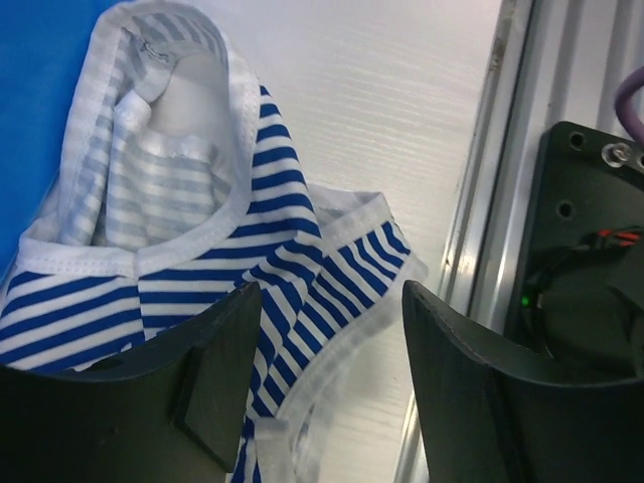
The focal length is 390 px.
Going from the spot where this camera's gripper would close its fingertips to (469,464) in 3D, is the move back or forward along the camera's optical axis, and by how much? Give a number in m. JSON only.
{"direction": "back", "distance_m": 0.072}

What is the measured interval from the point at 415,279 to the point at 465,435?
0.380 ft

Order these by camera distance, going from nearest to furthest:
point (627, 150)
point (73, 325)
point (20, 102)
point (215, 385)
point (215, 385), point (73, 325), point (20, 102), point (627, 150)

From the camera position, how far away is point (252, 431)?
157 mm

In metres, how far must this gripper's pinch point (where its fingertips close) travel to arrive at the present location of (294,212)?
0.04

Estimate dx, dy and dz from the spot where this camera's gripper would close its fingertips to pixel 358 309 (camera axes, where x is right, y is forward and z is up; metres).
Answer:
(0.013, 0.028, -0.011)

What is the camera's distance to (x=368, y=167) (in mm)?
205

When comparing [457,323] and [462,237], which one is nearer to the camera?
[457,323]

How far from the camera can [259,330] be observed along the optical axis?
6.14 inches

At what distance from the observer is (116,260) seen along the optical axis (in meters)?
0.16

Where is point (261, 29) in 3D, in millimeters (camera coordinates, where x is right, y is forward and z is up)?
(-36, 210, 115)

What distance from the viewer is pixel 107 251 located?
16.4 centimetres

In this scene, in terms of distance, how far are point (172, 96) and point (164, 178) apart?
0.05 metres

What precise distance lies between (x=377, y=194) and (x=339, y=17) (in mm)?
105

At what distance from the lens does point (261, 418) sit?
0.16m

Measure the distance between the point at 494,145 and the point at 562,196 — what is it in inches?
1.74

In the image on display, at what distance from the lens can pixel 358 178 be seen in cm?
20.3

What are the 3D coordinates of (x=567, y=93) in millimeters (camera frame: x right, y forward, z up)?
(136, 221, 85)

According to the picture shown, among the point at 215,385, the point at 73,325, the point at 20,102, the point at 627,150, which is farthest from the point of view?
the point at 627,150

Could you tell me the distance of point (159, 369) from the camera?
0.221ft

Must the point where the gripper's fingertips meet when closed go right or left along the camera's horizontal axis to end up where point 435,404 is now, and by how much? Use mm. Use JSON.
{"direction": "right", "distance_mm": 27}

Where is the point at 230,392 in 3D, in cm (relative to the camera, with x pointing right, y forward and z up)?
(-2.7, 10.8, -4.1)

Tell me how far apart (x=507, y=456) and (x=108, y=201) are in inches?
6.90

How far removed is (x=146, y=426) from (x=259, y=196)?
124 millimetres

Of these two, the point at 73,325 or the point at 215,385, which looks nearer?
the point at 215,385

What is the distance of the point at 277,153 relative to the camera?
17.4 centimetres

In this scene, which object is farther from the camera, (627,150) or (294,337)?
(627,150)
